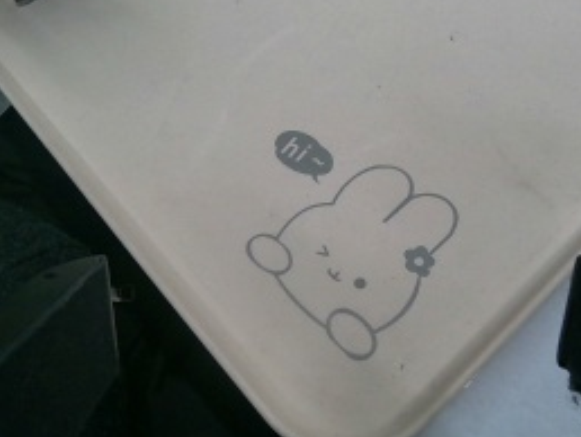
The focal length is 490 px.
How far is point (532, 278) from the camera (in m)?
0.174
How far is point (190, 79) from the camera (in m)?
0.257
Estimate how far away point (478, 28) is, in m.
0.234
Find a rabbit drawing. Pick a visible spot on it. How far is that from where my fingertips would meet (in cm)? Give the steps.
Where the fingertips would meet: at (330, 275), depth ≈ 11.2 cm
Rabbit drawing: at (352, 257), depth ≈ 19.2 cm
Forward = object depth − fingertip depth = 19.2 − 11.2 = 8.0 cm
Right of the fingertips ≈ 1.5 cm
Down from the fingertips ≈ -0.2 cm
Distance = √(forward² + right² + down²) = √(8.0² + 1.5² + (-0.2)²) = 8.1 cm
